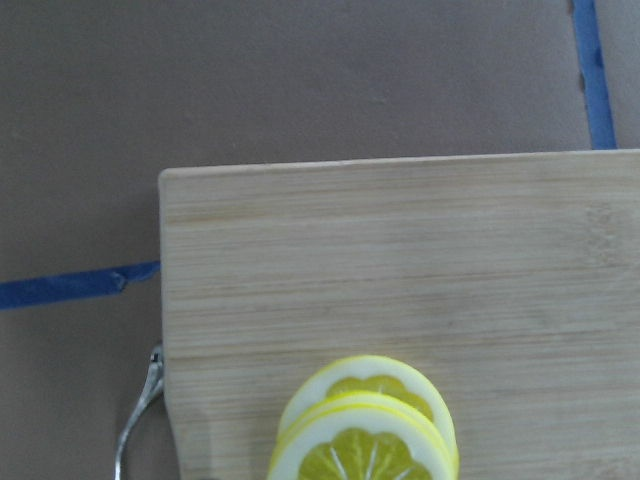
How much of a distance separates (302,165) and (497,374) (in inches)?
3.95

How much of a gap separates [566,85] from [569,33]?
0.072 feet

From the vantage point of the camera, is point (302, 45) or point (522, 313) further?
point (302, 45)

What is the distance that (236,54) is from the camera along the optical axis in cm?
18.2

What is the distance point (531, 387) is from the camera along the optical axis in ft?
0.532

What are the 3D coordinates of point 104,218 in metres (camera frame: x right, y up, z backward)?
(-0.083, 0.008, -0.177)

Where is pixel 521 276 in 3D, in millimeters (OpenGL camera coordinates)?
(71, -13, -164)

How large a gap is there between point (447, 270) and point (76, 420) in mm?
148

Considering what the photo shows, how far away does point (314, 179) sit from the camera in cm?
16.2

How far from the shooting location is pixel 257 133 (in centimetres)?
18.1

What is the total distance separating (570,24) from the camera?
18.9 cm

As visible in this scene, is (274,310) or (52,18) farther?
(52,18)

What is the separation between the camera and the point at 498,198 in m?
0.165

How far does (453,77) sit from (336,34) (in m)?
0.050

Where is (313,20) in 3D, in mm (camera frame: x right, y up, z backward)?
(-3, 87, -184)

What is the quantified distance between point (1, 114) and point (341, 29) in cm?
13.6

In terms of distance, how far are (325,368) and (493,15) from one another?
15.4 cm

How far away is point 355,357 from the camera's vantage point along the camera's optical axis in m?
0.153

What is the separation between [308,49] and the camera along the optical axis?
0.184 meters

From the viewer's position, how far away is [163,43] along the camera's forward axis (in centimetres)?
18.1
